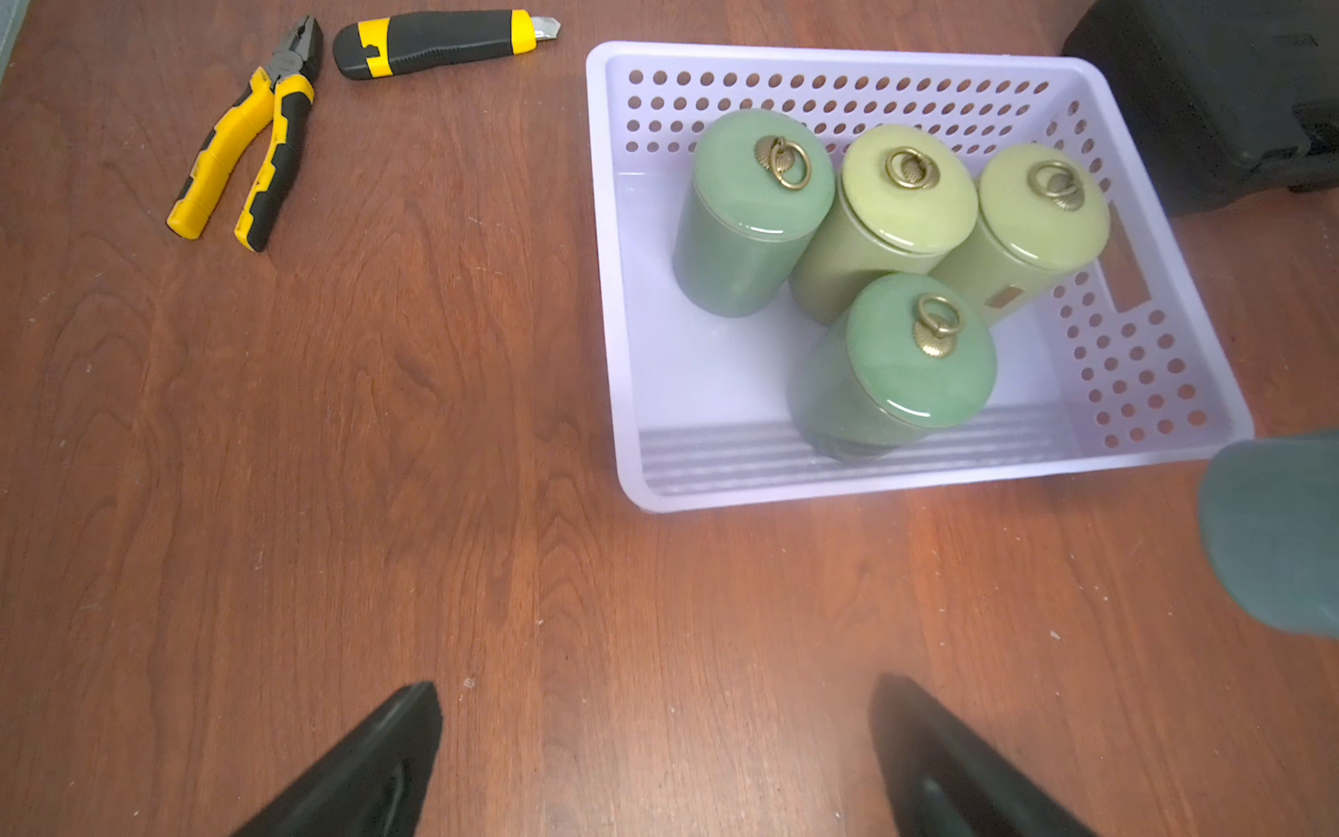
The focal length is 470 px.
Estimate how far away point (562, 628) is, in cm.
26.2
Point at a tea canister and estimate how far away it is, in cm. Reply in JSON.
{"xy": [904, 207], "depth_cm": 25.1}
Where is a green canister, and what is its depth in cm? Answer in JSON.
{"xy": [764, 181], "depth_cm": 24.5}
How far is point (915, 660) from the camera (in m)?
0.279
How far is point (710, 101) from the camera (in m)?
0.308
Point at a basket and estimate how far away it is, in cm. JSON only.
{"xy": [1118, 390], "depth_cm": 30.5}
